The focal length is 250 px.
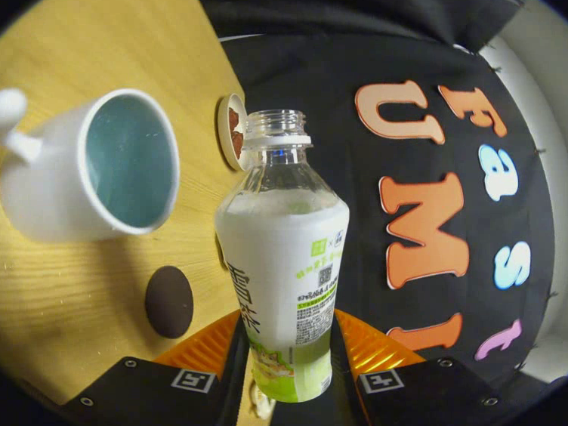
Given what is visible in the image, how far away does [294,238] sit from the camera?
82mm

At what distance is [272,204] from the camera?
0.085 meters

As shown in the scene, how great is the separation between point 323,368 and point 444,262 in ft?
1.784

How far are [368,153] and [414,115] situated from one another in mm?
226

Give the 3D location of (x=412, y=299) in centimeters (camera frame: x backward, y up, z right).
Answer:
(-50.6, -24.1, 30.7)

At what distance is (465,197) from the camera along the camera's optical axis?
1.763ft

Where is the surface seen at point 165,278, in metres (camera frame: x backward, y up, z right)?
(-0.201, -0.069, -0.109)

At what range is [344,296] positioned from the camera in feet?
1.718

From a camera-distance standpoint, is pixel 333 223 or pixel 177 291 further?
pixel 177 291

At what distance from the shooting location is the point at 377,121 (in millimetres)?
592

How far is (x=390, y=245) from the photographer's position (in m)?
0.531

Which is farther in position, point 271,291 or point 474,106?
point 474,106

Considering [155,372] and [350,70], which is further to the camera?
[350,70]

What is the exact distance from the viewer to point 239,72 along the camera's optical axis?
0.658m

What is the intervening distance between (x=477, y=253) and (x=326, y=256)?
2.188 feet

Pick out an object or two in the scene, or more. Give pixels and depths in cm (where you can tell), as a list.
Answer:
- round coaster [233,130]
- white mug [93,165]
- wooden table [50,291]
- black cloth wall [444,177]: 54.9 cm
- dark round disc [169,301]: 19.7 cm
- uncapped clear bottle [282,254]

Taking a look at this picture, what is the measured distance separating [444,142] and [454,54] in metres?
0.618

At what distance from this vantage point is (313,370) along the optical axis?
0.379 feet
